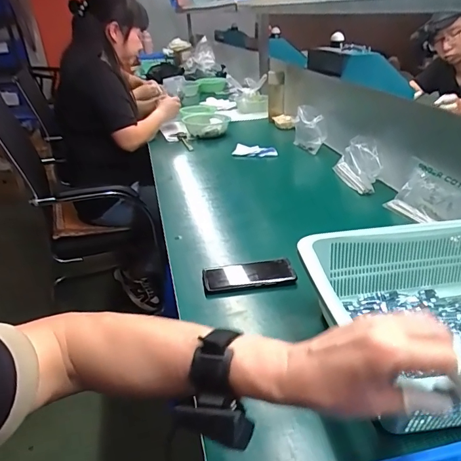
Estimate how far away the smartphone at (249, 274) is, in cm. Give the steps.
Opposite edges: (202, 283), (294, 270)
Real size parallel to the image plane ≈ 16.9 cm
Size in the image = √((294 - 202)² + (283 - 270)²) = 93 px
Focal length ≈ 410 px
Depth = focal length · real size / size in the image = 410 · 16.9 / 93 = 74.5 cm
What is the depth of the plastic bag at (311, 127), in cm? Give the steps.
Opposite edges: (312, 106), (309, 152)
Real size parallel to the image plane ≈ 15.9 cm
Size in the image = √((312 - 309)² + (152 - 106)²) = 46 px
Depth = focal length · real size / size in the image = 410 · 15.9 / 46 = 141.7 cm
